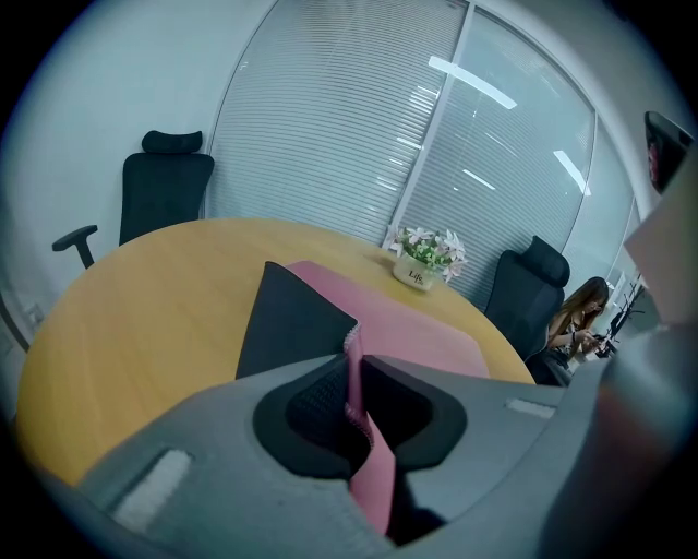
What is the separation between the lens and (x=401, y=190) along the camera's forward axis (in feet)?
2.186

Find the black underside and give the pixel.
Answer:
(287, 321)

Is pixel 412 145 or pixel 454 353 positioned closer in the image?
pixel 454 353

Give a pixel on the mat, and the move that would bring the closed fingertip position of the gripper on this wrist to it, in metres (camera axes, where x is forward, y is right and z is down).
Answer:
(409,326), offset (0.179, 0.102, 0.040)

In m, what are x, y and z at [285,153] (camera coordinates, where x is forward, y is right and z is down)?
(0.640, -0.306, -0.580)

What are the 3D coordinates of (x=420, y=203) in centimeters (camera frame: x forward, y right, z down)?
(67.5, 31.6, -32.9)

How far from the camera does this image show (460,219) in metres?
0.675

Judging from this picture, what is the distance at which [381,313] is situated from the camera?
0.296 m

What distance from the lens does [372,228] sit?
0.756 m

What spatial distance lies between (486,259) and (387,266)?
2.051 ft

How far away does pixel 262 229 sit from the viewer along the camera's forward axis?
1.588 feet

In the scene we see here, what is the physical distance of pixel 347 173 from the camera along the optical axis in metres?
0.661

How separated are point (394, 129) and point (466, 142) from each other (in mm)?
330

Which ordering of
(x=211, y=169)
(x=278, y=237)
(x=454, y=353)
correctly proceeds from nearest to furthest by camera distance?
(x=454, y=353) < (x=278, y=237) < (x=211, y=169)

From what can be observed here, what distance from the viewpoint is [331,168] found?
0.659 metres

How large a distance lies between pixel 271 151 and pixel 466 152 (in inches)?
35.63

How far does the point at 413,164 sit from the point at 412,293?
1.839 feet

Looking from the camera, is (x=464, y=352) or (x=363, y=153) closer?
(x=464, y=352)

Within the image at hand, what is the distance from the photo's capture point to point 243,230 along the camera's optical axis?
429 millimetres
